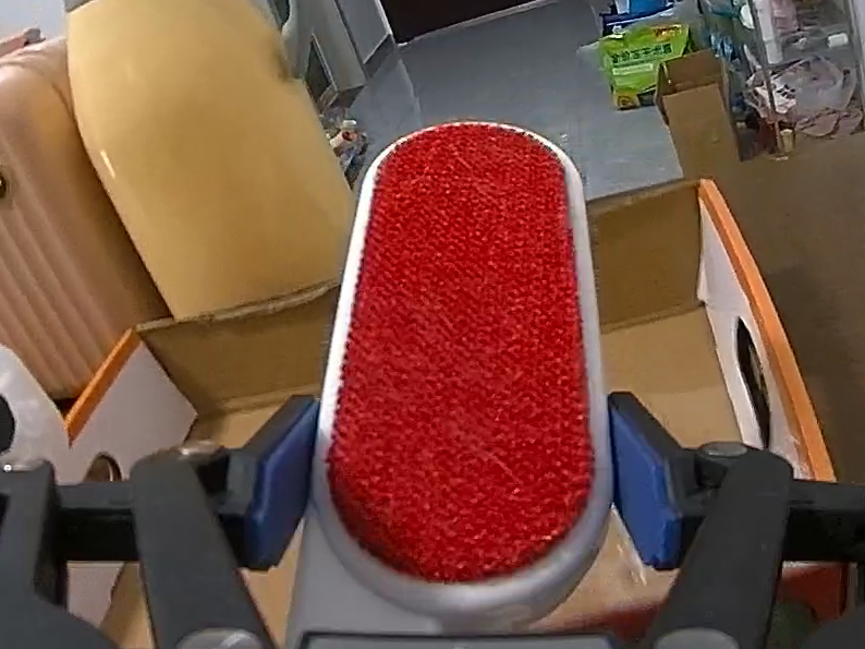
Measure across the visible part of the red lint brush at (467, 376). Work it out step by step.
Real size ≈ 4.6 cm
Opposite edges: (326, 376), (601, 376)
Size in the image = 601 − 326 = 275 px
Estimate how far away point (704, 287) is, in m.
0.39
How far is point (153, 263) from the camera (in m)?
0.47
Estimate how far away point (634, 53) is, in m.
2.60
